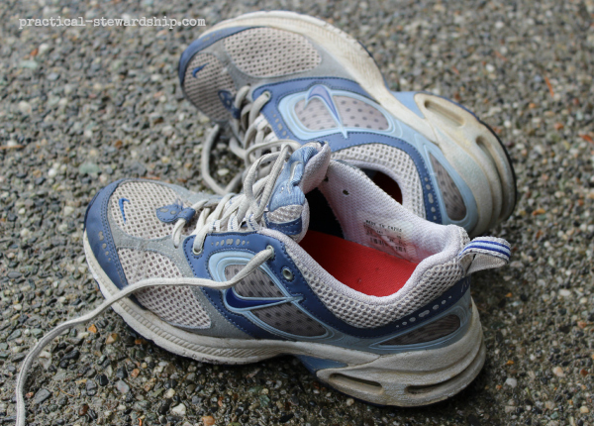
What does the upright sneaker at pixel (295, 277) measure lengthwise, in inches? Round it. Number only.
10
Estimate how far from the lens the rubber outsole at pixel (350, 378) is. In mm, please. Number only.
580
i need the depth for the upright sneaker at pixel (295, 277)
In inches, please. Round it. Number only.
21
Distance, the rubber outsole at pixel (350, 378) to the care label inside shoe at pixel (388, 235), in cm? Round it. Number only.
10
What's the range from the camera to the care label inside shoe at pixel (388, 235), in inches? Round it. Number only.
22
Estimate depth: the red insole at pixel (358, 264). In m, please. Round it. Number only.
0.59
